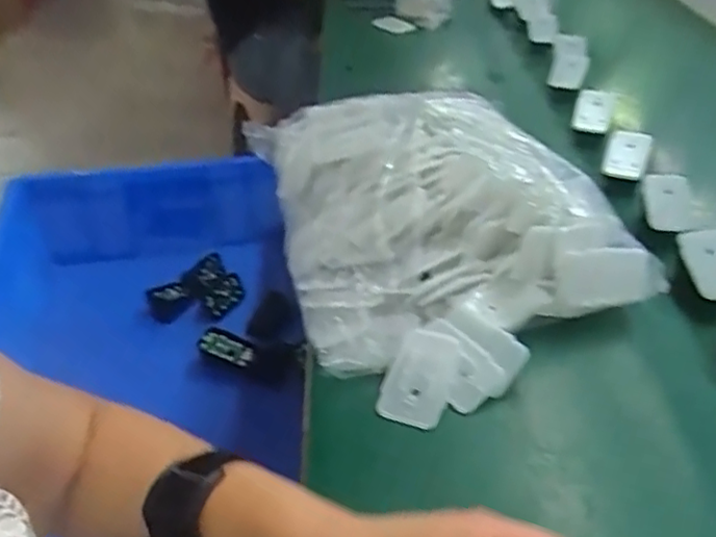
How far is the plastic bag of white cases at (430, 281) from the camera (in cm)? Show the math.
Edge pixels: (318, 364), (656, 257)
True size ≈ 29.5 cm
Size in the image = √((656 − 318)² + (364 − 257)²) = 355 px
Focal length ≈ 660 px
Depth = focal length × true size ÷ size in the image = 660 × 29.5 ÷ 355 = 54.8 cm
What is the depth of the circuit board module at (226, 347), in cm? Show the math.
Edge pixels: (200, 337), (255, 358)
True size ≈ 7.4 cm
Size in the image = √((255 − 200)² + (358 − 337)²) = 59 px
Depth = focal length × true size ÷ size in the image = 660 × 7.4 ÷ 59 = 82.8 cm
